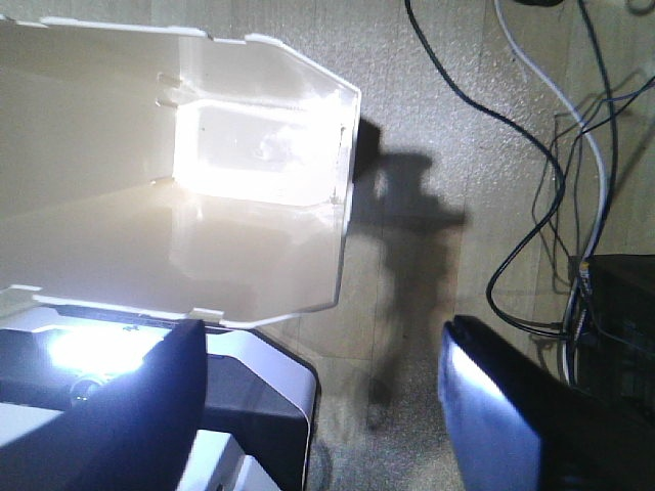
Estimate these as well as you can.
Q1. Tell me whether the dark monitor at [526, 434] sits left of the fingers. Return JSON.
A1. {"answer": false}

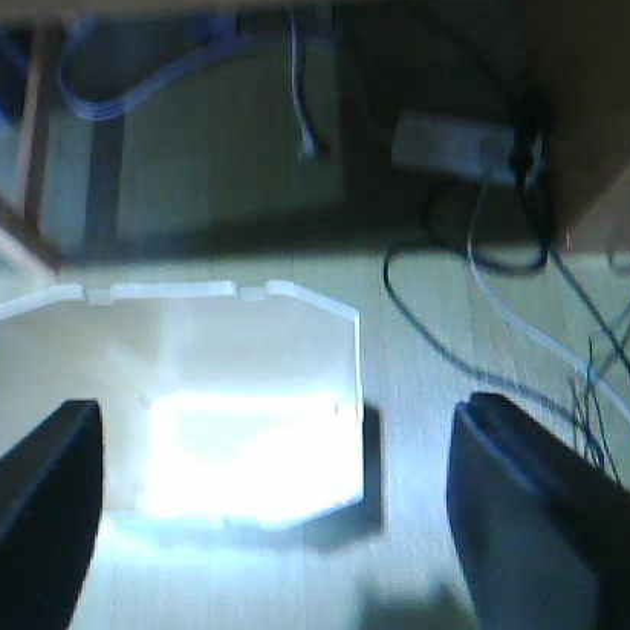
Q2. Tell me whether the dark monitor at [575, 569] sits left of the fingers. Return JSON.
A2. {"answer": false}

